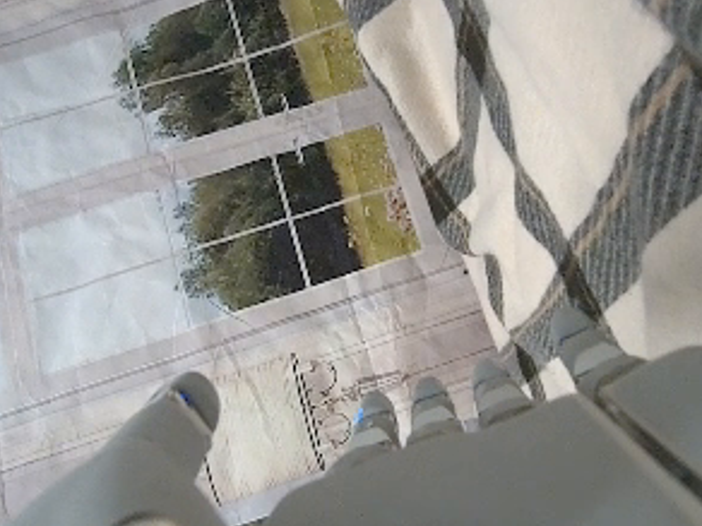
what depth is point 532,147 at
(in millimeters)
289
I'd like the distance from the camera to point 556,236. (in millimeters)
297
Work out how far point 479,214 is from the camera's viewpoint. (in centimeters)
43
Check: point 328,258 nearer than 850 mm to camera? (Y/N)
Y
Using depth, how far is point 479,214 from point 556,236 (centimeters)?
13
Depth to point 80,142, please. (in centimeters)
61
